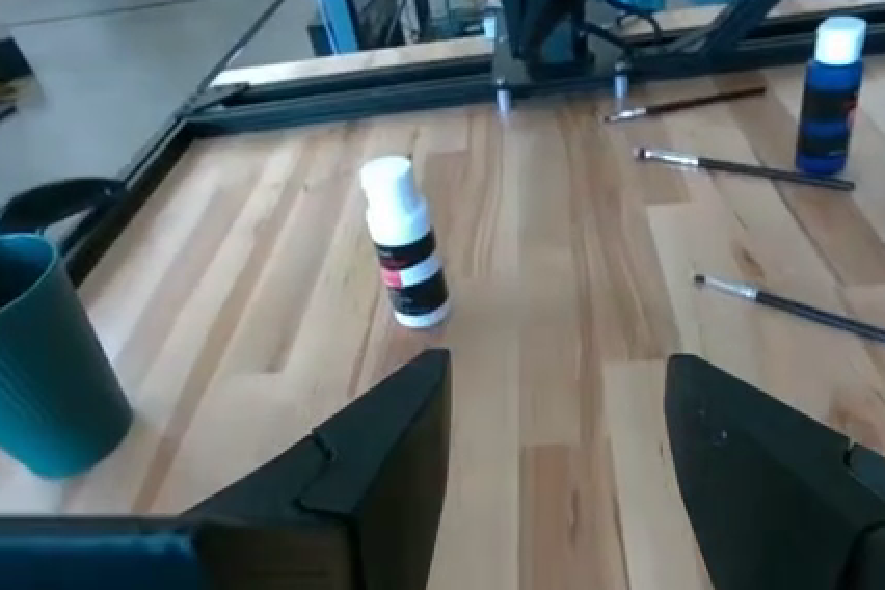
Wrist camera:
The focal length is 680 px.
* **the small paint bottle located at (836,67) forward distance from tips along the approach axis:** 14 in.
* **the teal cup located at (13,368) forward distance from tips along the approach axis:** 7 in.
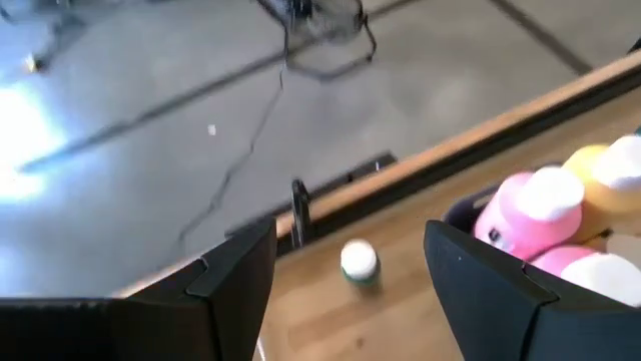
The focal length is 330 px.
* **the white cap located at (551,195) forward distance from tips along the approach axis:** 3 in.
